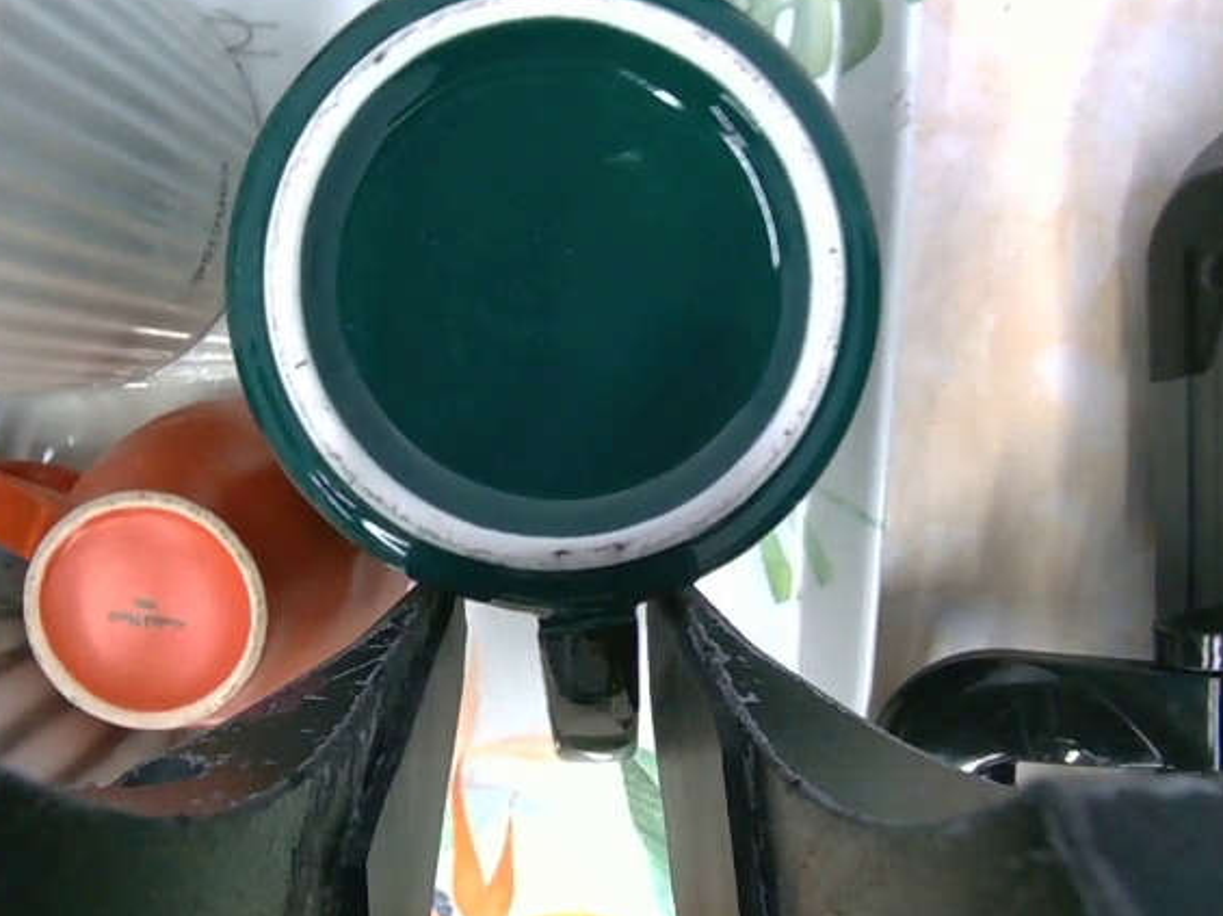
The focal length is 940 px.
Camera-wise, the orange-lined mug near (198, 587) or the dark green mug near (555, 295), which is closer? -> the dark green mug
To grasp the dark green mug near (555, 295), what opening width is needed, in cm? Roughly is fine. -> 8 cm
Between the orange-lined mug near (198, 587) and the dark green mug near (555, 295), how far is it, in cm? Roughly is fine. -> 7 cm
